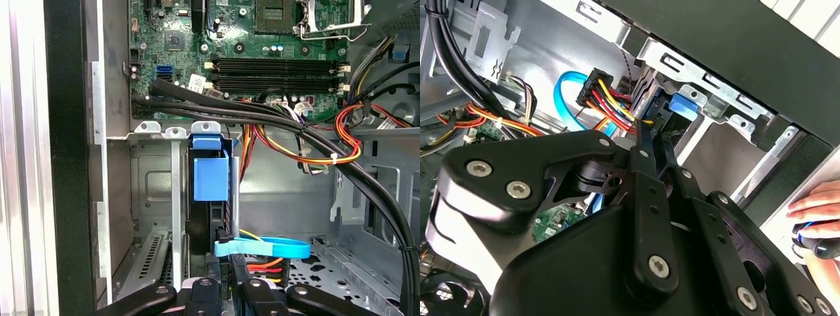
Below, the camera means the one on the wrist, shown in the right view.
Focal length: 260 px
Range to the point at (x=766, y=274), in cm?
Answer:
Looks like 9.2 cm.
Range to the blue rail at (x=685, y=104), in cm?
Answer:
Looks like 14.9 cm.
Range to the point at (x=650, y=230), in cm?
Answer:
Looks like 7.4 cm.
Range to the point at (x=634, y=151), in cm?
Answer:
Looks like 11.9 cm.
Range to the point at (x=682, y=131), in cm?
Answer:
Looks like 16.3 cm.
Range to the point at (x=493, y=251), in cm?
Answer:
Looks like 6.3 cm.
